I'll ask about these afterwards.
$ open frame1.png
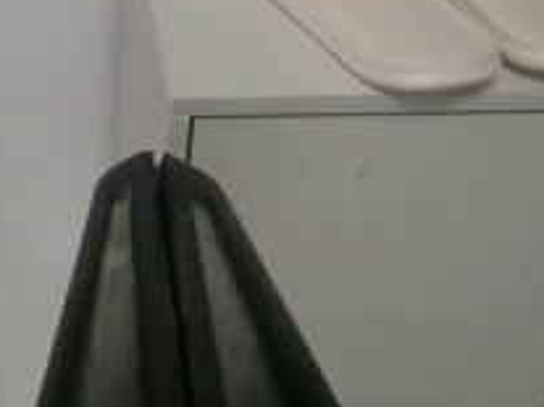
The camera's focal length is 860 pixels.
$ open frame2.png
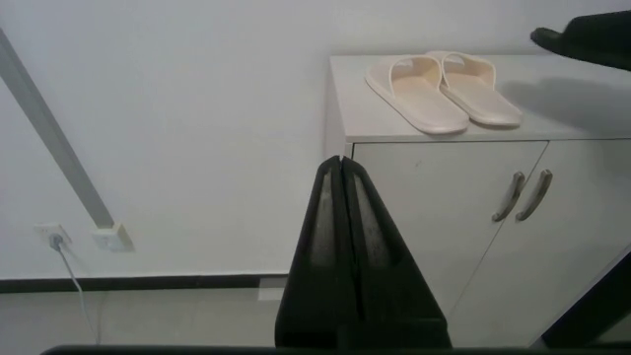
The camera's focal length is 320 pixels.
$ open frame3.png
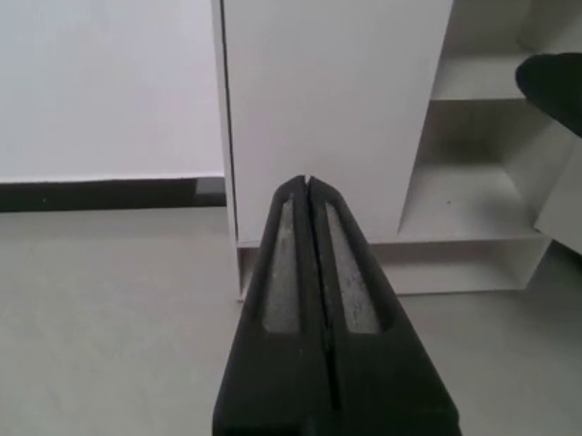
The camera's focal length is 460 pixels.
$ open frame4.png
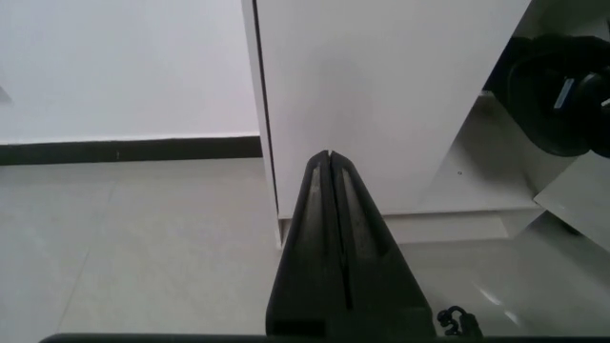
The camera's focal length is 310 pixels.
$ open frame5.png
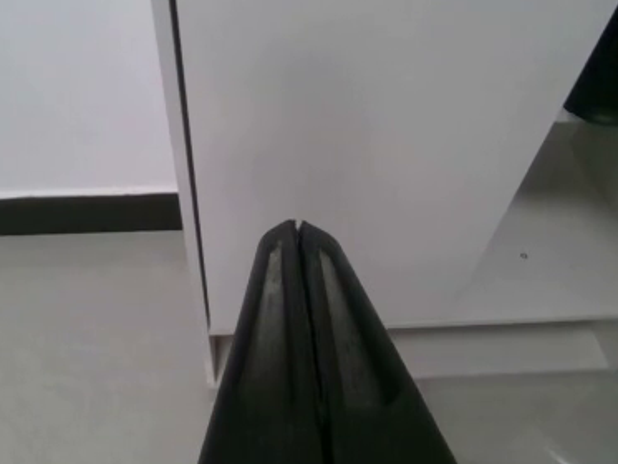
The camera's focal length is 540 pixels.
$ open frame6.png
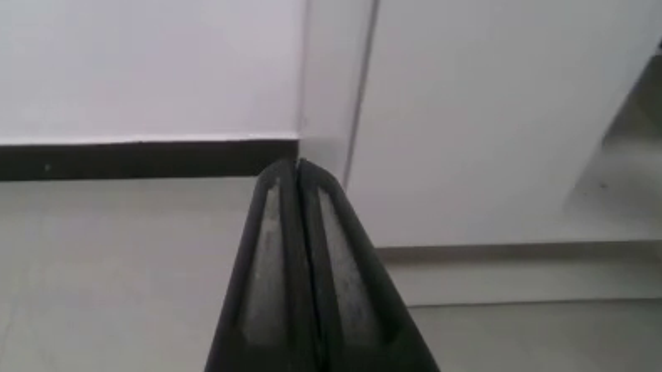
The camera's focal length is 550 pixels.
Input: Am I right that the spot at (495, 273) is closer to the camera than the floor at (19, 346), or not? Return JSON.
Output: {"result": false}
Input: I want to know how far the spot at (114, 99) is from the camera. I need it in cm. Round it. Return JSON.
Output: {"result_cm": 62}
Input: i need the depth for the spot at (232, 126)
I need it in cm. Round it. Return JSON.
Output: {"result_cm": 68}
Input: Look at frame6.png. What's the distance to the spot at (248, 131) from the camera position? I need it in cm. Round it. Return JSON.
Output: {"result_cm": 69}
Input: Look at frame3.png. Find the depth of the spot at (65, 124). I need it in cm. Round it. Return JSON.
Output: {"result_cm": 69}
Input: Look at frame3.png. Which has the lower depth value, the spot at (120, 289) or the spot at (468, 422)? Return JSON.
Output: {"result": "spot at (468, 422)"}
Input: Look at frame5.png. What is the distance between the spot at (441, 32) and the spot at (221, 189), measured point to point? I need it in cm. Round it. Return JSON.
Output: {"result_cm": 14}
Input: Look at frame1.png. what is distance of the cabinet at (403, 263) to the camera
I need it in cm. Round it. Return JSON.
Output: {"result_cm": 40}
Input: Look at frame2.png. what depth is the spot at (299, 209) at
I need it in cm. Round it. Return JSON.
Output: {"result_cm": 71}
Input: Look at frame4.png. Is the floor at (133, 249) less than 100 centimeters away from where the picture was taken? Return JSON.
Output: {"result": true}
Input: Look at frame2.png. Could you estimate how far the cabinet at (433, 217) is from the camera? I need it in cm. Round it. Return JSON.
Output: {"result_cm": 40}
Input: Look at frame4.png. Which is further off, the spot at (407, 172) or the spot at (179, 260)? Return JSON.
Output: {"result": "spot at (179, 260)"}
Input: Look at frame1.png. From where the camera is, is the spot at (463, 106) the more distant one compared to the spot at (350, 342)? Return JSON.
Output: {"result": false}
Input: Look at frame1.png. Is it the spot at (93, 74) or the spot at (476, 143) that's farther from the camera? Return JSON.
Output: {"result": "spot at (93, 74)"}
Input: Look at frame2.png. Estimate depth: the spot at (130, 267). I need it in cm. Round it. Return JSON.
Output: {"result_cm": 82}
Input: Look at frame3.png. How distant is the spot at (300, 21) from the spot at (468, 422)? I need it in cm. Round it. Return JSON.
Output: {"result_cm": 50}
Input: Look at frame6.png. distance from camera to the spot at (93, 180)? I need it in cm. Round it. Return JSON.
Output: {"result_cm": 69}
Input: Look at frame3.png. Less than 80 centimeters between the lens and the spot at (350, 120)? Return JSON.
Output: {"result": true}
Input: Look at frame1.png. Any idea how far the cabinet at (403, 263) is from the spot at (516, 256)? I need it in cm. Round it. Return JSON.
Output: {"result_cm": 5}
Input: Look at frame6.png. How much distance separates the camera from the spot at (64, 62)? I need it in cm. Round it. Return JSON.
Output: {"result_cm": 58}
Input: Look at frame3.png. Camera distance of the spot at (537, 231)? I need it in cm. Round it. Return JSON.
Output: {"result_cm": 63}
